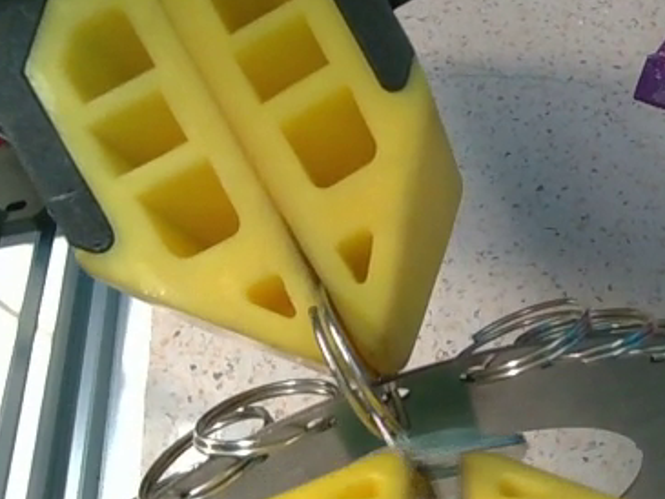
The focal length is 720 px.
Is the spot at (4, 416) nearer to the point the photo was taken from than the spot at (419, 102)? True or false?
False

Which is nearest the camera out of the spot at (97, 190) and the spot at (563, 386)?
The spot at (97, 190)

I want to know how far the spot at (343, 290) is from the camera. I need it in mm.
92 mm

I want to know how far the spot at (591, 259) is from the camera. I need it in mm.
308 mm

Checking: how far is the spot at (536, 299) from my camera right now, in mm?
303 mm

